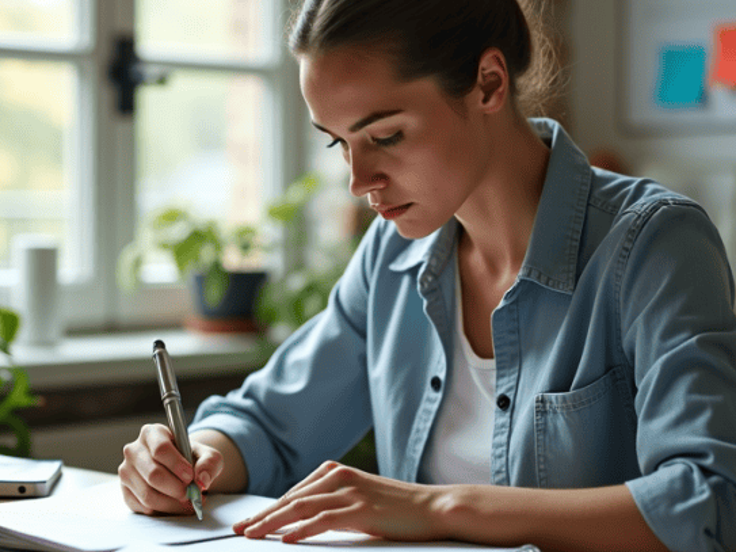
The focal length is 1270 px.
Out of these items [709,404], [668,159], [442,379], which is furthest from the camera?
[668,159]

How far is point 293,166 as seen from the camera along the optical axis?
331cm

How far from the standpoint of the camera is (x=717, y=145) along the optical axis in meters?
3.28

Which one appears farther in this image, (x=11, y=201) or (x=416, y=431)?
(x=11, y=201)

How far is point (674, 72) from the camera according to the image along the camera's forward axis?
3.33m

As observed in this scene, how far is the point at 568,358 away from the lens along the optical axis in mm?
1416

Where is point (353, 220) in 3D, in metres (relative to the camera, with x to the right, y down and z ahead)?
(-0.04, -0.14, 3.11)

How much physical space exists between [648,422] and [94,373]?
158 centimetres

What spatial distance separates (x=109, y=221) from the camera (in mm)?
2942

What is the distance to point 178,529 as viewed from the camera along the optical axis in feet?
4.09

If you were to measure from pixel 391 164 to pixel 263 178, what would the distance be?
6.30 ft

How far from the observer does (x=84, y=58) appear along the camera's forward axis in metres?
2.88

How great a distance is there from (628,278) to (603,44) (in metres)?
2.25

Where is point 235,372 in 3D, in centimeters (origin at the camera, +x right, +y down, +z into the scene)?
(-31, 22, 291)

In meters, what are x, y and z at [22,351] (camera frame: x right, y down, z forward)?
(-0.72, 0.16, 2.61)

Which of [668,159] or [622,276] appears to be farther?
[668,159]

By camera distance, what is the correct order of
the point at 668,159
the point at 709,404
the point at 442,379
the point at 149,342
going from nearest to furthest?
the point at 709,404 < the point at 442,379 < the point at 149,342 < the point at 668,159

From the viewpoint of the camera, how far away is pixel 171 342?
288 cm

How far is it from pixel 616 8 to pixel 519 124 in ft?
6.58

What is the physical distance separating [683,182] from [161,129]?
1.34 meters

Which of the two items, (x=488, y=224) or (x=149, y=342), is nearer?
(x=488, y=224)

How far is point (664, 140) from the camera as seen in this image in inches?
133

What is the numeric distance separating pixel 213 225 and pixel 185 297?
33 centimetres
